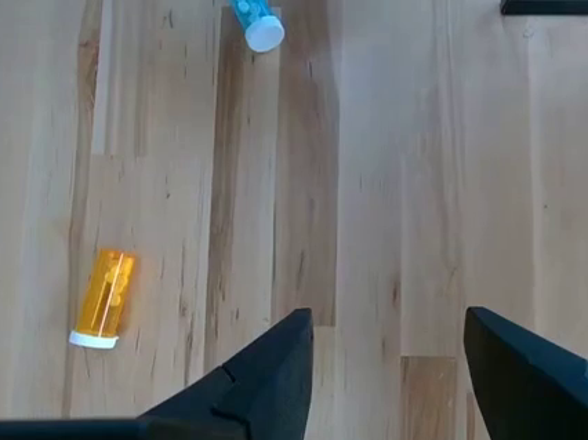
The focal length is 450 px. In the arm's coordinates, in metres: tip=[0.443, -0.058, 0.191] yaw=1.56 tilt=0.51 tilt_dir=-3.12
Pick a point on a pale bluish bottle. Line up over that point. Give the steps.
Pale bluish bottle: at (260, 22)
Going straight down, the gripper lands at: (376, 320)
Offset right in the image ~ -0.079 m
Offset up in the image ~ 0.200 m
Image right, in the arm's axes = (cos(yaw), sin(yaw)) = (cos(1.56), sin(1.56)) = (0.011, 1.000)
Image up, in the arm's axes = (-sin(yaw), cos(yaw)) = (-1.000, 0.011)
Move = offset right * image right + offset up * image up = -0.079 * (0.011, 1.000) + 0.200 * (-1.000, 0.011) = (-0.201, -0.077) m
Target = tip + move = (0.443, -0.058) + (-0.201, -0.077) = (0.242, -0.135) m
Length of the move = sqrt((-0.201)**2 + (-0.077)**2) = 0.215 m
Lined up before the move (within 0.02 m)? 0.215 >= 0.02, so no
